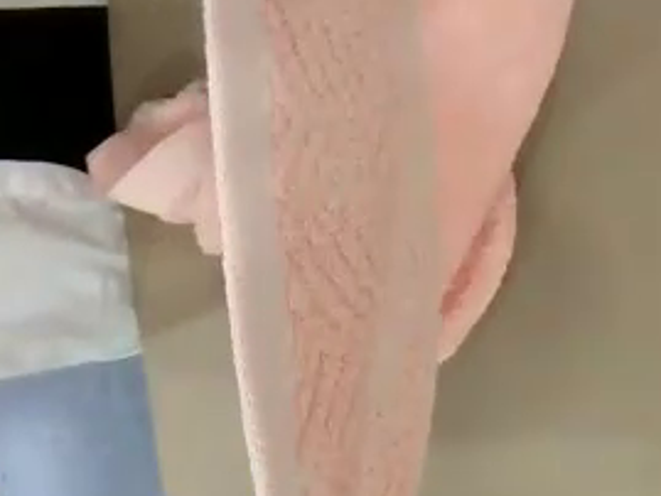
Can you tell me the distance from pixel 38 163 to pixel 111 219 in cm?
8.3

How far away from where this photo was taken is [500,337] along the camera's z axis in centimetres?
56.8

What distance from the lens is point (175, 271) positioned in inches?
26.76

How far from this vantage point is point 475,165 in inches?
19.57

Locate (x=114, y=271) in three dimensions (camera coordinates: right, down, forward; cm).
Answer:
(-17.1, 1.7, 69.0)

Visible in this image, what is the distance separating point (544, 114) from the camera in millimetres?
537

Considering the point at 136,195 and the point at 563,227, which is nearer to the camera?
the point at 563,227

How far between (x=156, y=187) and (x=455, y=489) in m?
0.300

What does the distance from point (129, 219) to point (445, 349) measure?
281 mm

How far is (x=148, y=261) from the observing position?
692mm

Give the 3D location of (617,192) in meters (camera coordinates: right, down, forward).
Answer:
(0.173, -0.035, 0.520)

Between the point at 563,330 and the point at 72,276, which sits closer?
the point at 563,330

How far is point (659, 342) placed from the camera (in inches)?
20.48

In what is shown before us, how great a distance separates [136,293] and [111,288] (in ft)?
0.070

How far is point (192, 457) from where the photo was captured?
0.700 metres

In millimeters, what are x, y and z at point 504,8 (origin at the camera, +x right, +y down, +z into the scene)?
(91, -130, 464)

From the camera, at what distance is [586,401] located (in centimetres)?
54.7

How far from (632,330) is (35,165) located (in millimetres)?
426

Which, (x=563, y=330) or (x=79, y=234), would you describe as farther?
(x=79, y=234)

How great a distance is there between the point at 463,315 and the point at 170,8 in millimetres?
319

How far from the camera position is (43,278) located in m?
0.636
